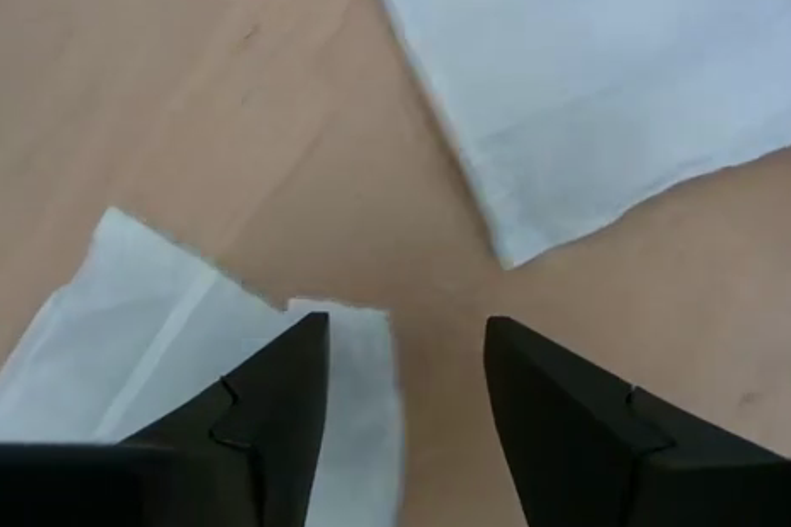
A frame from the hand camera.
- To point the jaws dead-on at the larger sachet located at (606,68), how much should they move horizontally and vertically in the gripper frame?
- Right 0.044 meters, then up 0.050 meters
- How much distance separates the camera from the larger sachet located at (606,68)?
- 0.119 meters
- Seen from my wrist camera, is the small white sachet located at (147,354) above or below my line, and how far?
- Down 0.006 meters
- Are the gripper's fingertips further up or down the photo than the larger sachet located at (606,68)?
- Down
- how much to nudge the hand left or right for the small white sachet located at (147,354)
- Left 0.054 meters
